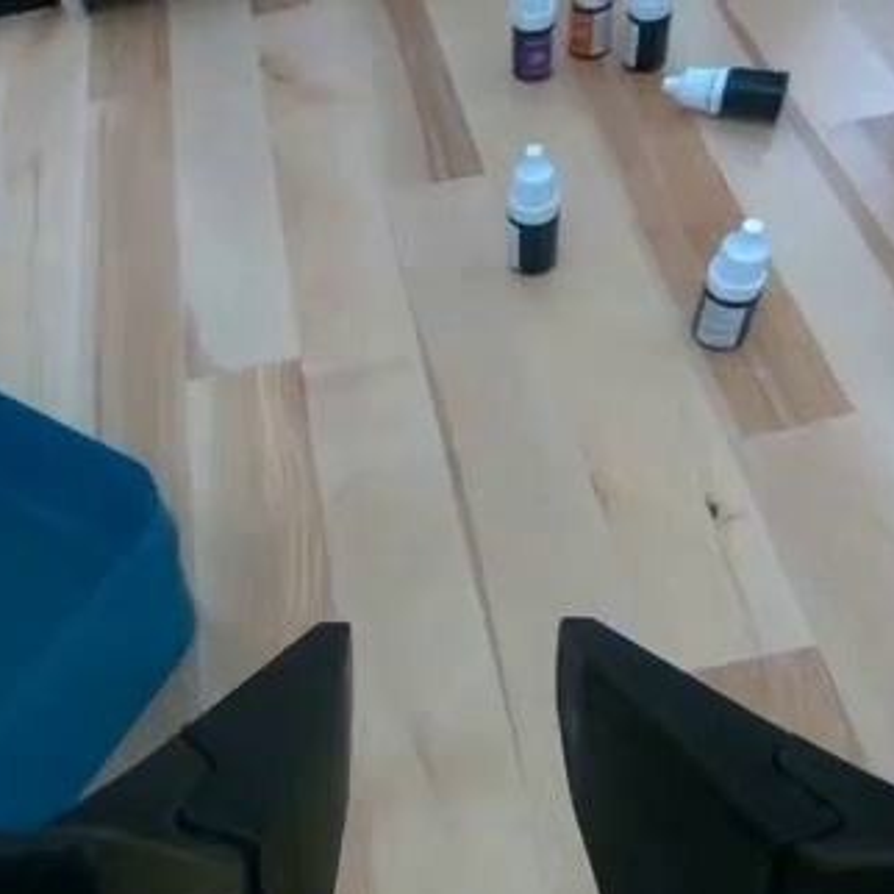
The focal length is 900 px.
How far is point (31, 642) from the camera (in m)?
0.286
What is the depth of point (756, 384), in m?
0.303
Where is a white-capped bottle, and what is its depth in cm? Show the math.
Position in the image: (739, 265)
Edges: (715, 347), (753, 219)
Apparent span = sqrt((753 - 715)^2 + (347 - 219)^2) = 134 px
Real span: about 4.4 cm
Depth = focal length * real span / apparent span = 900 * 4.4 / 134 = 29.6 cm
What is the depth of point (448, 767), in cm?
24.9
